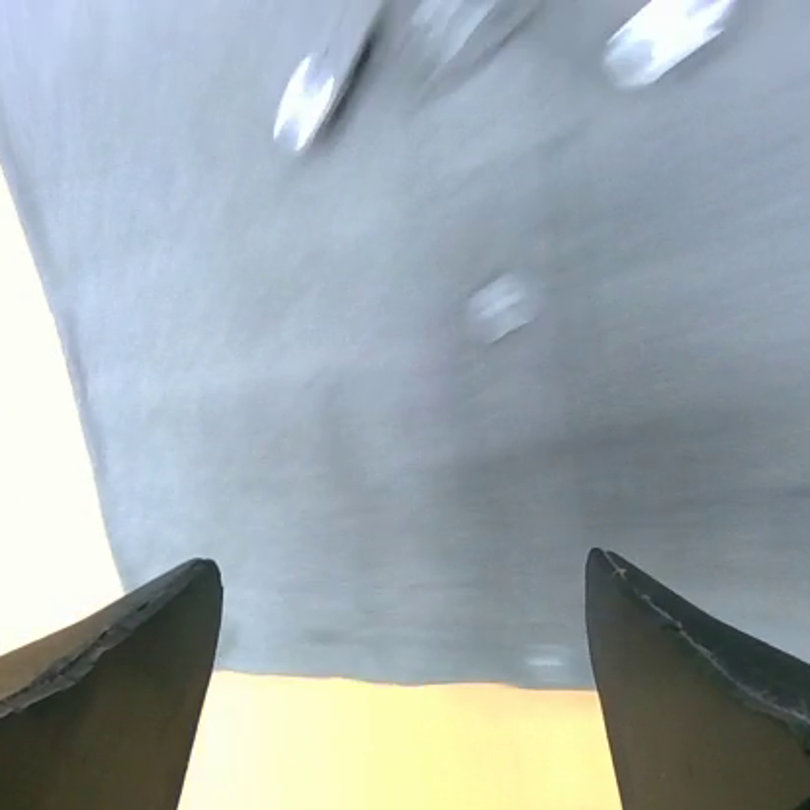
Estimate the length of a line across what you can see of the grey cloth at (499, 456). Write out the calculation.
True size ≈ 17.0 cm
Edges: (499, 49), (499, 679)
Size in the image = 679 - 49 = 630 px
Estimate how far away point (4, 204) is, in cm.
23.9
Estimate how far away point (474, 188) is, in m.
0.194
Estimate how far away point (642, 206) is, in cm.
18.3
